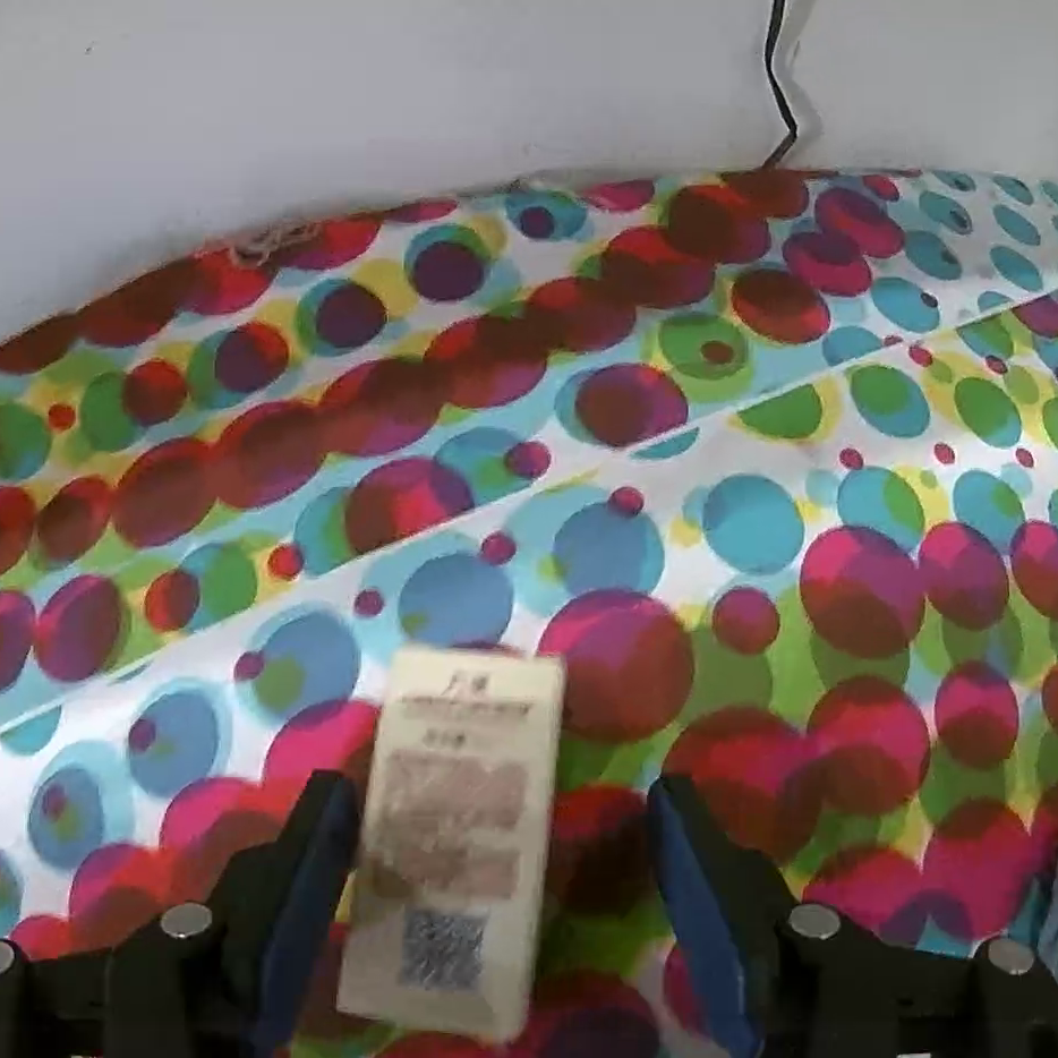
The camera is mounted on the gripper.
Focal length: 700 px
Does the cream box fit in 0.6 in of space side to side?
=> no
Tell me the distance between the cream box seen at (455, 843) and the polka-dot cloth seen at (852, 452). Give it in inches.
=> 5.1 in
hey which is further back, the cream box or the polka-dot cloth
=> the polka-dot cloth
